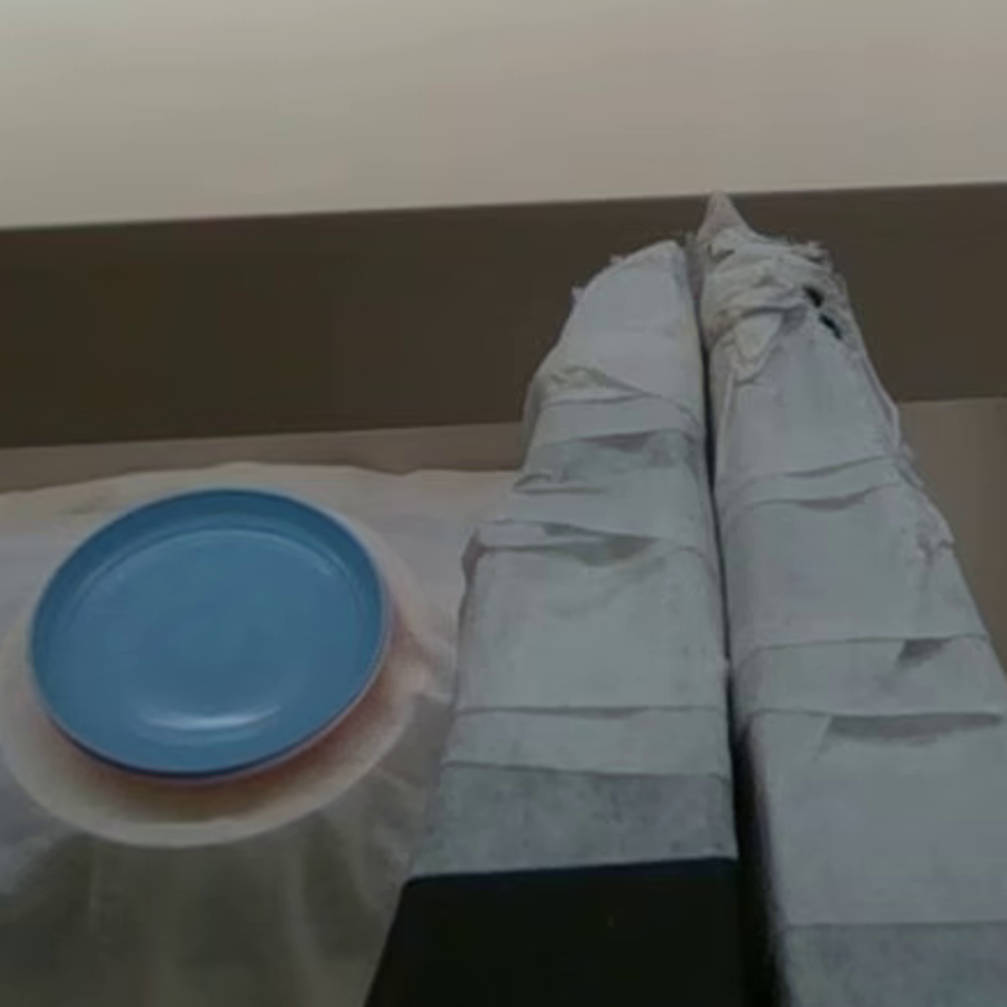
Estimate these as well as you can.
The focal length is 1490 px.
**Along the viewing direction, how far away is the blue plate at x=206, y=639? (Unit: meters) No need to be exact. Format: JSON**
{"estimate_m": 0.83}

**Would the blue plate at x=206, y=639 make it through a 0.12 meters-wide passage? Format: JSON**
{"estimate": false}

